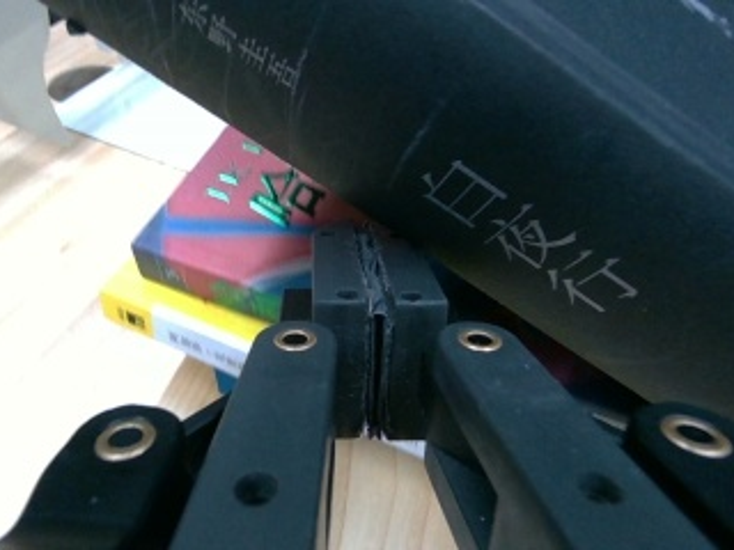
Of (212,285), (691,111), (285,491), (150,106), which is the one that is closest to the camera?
(285,491)

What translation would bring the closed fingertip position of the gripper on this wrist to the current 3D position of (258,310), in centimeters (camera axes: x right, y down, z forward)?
(-3.4, 0.9, 4.0)

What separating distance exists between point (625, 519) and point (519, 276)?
4.9 centimetres

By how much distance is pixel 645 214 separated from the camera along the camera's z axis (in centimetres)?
7.8

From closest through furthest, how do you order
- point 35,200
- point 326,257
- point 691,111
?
point 691,111
point 326,257
point 35,200

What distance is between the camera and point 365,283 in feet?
0.306

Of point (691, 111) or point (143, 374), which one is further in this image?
point (143, 374)

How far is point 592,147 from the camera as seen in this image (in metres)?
0.075

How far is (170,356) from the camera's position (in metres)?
0.199

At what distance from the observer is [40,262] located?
22.3 centimetres

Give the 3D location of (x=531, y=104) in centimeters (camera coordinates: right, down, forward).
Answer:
(2.3, -2.5, 7.4)

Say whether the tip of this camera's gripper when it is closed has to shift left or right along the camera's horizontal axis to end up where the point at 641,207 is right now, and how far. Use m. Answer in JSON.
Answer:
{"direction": "right", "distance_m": 0.040}

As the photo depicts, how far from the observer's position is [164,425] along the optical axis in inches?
2.37

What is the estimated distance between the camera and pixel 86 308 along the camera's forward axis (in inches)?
8.24

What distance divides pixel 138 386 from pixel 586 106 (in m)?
0.181

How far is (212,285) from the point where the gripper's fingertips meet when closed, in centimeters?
6.3

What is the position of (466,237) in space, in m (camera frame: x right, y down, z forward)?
(0.018, -0.007, 0.091)

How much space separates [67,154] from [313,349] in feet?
0.893

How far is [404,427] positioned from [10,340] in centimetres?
18.8

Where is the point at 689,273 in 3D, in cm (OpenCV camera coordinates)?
(5.0, 0.0, 8.1)

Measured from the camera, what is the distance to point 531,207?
82 millimetres

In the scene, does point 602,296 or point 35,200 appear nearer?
point 602,296

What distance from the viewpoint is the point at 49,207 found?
246 millimetres

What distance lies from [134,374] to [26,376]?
4.3 centimetres

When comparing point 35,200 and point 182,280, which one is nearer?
point 182,280

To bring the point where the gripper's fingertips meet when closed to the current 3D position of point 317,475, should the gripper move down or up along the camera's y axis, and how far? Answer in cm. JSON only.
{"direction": "down", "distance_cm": 1.9}
